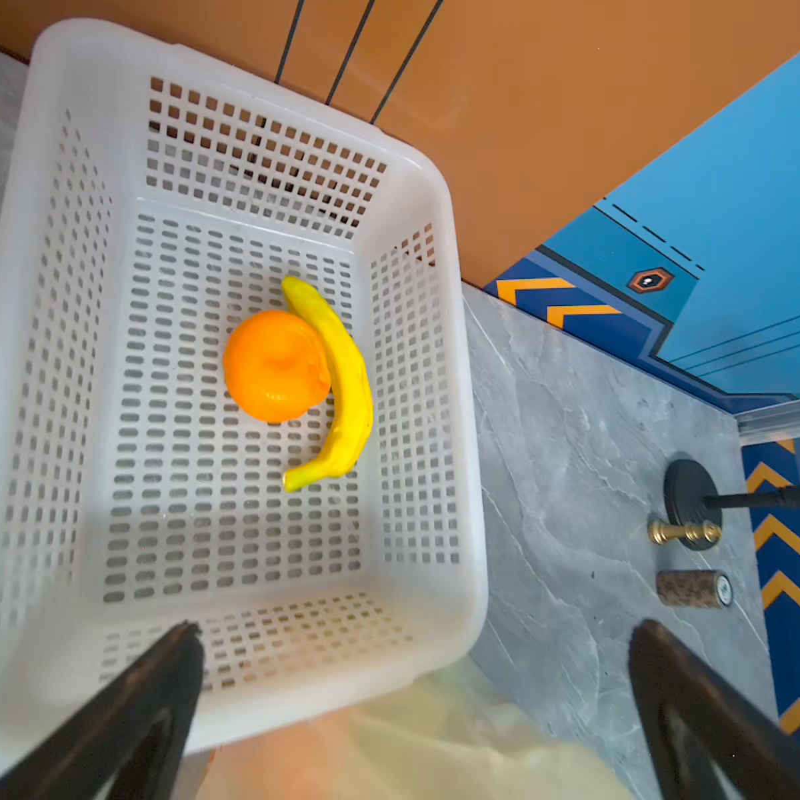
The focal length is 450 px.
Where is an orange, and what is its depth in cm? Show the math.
Location: (276, 357)
Opposite edges: (226, 382), (324, 350)
Apparent size = √((324 − 226)² + (382 − 350)²) = 103 px
Real size ≈ 6.9 cm
Depth = focal length × real size ÷ apparent size = 450 × 6.9 ÷ 103 = 30.1 cm
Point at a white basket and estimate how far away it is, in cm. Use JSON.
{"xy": [191, 185], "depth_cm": 34.0}
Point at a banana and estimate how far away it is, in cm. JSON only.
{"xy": [356, 415], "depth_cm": 35.4}
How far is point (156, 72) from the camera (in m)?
0.273
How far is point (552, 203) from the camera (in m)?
0.416
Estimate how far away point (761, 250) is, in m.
0.444
